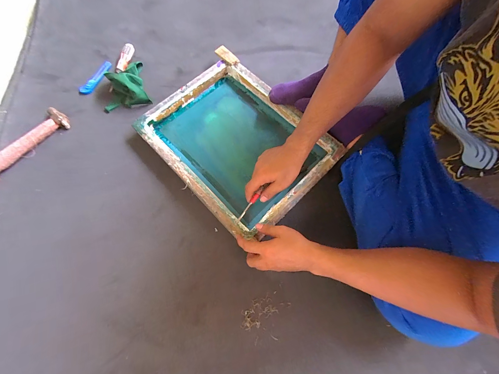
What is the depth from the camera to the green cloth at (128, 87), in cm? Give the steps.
Edges: (104, 110), (151, 100)
Real span across the view: about 14.5 cm
Span in pixels = sqrt((151 - 104)^2 + (110 - 100)^2) = 48 px
Focal length: about 210 px
Distance from the camera = focal length * real span / span in pixels = 210 * 14.5 / 48 = 63.4 cm
